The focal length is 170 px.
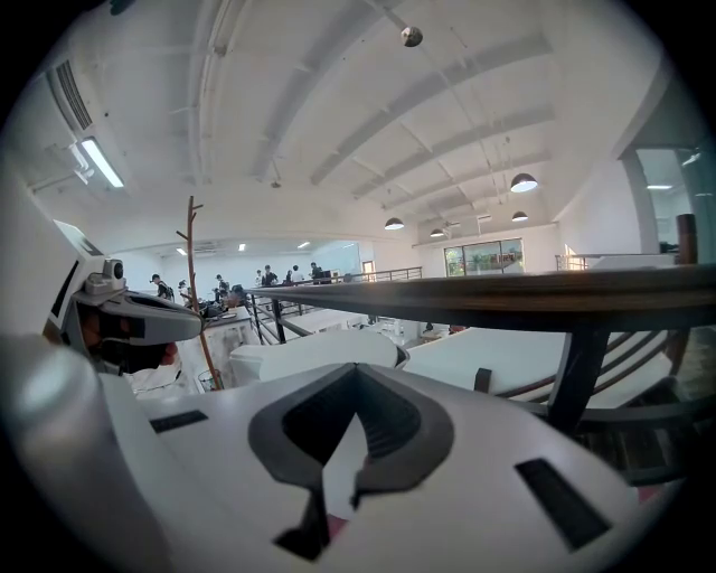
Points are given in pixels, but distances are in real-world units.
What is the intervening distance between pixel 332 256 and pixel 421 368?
4647 millimetres

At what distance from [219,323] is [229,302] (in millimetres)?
694

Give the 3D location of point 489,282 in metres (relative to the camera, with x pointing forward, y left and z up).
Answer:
(0.205, -0.184, 0.000)

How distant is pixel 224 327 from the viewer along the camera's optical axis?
1334 millimetres

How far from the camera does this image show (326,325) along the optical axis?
4.292 m

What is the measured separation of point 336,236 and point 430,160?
124.26 inches

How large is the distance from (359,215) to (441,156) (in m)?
2.866

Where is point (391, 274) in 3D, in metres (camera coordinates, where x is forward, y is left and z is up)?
(5.864, -1.117, 0.275)

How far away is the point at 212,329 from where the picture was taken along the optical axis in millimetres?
1265

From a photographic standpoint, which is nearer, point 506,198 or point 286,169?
point 286,169

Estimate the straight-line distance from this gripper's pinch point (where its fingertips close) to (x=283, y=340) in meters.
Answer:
1.221

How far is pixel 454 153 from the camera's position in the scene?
3.086 m

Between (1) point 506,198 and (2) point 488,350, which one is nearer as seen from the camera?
(2) point 488,350

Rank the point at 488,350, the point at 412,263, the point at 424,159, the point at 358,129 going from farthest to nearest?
the point at 412,263 → the point at 424,159 → the point at 358,129 → the point at 488,350

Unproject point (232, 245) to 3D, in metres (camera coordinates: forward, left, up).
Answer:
(4.450, 3.933, 1.143)

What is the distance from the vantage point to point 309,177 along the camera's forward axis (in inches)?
154.92

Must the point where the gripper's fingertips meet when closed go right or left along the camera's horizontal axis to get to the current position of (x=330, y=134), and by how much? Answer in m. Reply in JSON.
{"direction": "left", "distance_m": 0.547}

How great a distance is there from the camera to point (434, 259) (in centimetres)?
618.6

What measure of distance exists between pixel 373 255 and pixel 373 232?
786 millimetres

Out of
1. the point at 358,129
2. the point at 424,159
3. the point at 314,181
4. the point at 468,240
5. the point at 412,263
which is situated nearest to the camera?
the point at 358,129

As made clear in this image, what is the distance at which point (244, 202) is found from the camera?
10.746ft

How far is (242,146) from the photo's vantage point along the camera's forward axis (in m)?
2.243

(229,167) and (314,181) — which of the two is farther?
(314,181)

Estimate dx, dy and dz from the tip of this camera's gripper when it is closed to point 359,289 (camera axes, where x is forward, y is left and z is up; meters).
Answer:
(0.309, -0.008, 0.036)

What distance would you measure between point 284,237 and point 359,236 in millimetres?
2279

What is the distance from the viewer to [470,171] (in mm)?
3711

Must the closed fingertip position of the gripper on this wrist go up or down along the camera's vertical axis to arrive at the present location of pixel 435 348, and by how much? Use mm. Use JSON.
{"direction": "down", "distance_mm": 732}
